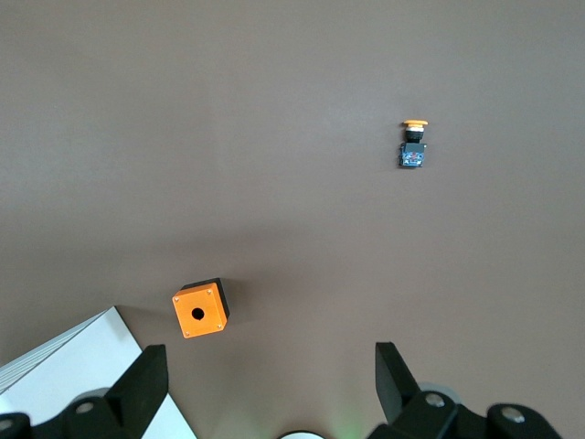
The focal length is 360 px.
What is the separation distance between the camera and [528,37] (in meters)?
0.590

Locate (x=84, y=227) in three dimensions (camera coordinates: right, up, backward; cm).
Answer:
(-38.7, -1.2, -64.7)

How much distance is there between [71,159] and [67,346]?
12.68 inches

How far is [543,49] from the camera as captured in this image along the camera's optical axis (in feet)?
1.944

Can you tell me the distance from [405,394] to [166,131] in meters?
0.609

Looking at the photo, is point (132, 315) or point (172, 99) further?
point (132, 315)

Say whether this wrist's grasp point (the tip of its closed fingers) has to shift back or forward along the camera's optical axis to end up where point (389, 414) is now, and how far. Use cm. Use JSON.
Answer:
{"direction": "back", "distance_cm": 3.3}

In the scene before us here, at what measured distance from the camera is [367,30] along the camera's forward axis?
1.939 feet

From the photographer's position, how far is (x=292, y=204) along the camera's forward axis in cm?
63.8

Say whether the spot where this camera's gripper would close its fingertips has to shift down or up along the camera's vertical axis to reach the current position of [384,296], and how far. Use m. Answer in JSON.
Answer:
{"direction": "down", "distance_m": 0.083}

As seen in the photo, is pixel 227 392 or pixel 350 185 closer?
pixel 350 185

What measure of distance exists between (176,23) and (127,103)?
161mm

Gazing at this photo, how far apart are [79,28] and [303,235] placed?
20.55 inches

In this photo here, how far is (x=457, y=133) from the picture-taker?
0.616 meters

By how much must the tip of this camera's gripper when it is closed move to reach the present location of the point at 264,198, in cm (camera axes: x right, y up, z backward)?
(-4.3, 10.1, -47.3)

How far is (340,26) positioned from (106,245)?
1.868 ft

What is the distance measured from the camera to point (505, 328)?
67.1cm

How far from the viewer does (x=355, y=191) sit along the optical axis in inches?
24.94

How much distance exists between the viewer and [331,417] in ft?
2.307

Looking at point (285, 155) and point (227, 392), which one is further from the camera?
point (227, 392)

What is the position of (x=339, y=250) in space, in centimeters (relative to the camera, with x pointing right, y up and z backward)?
(8.2, -5.4, -65.0)

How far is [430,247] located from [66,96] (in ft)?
2.305

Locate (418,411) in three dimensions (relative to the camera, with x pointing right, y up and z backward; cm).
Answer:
(3.5, -5.5, -10.1)

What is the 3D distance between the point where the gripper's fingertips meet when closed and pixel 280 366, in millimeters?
569

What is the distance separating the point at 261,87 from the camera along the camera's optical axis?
0.607m
